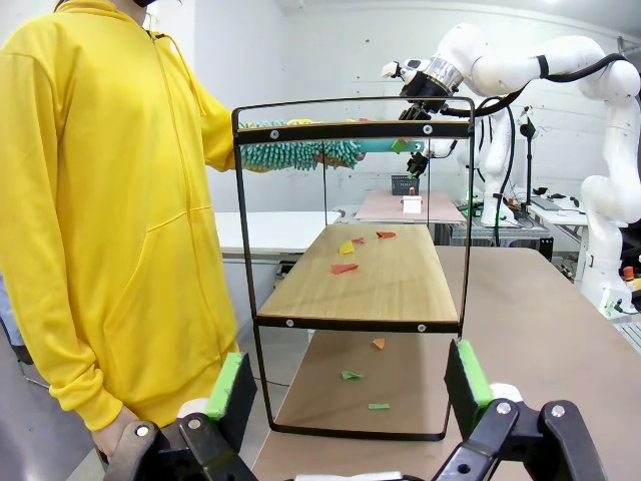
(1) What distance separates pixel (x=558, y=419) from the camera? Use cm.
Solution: Depth: 7.7 cm.
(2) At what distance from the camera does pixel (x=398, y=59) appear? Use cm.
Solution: Depth: 316.0 cm.
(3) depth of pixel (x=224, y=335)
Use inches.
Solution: 25.1 in or so.
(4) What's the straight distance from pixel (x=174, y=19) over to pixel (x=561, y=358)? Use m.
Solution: Somewhere around 2.096 m.
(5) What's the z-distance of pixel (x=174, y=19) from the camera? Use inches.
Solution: About 60.8 in from the camera.
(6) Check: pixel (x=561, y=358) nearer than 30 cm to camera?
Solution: No.
